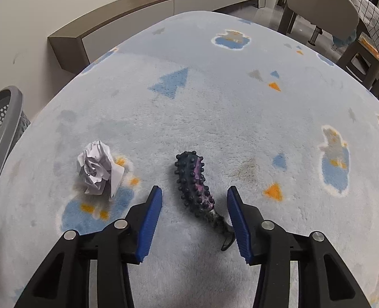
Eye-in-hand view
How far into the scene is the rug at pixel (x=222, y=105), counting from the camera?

approximately 6.5 inches

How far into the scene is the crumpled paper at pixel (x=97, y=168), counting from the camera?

approximately 3.9 inches

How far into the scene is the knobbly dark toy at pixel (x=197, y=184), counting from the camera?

approximately 4.6 inches

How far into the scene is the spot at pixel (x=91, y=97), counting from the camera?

approximately 6.7 inches

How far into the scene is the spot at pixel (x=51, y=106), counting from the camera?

approximately 6.5 inches

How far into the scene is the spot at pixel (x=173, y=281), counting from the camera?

approximately 3.8 inches

